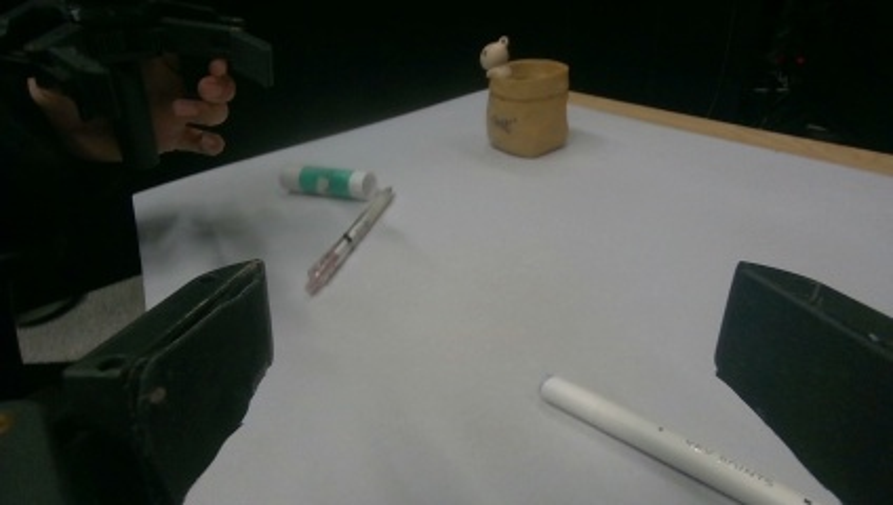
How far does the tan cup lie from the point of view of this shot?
The tan cup lies at roughly 42.3 centimeters from the camera.
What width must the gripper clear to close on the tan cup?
The tan cup measures 7.5 centimeters across.
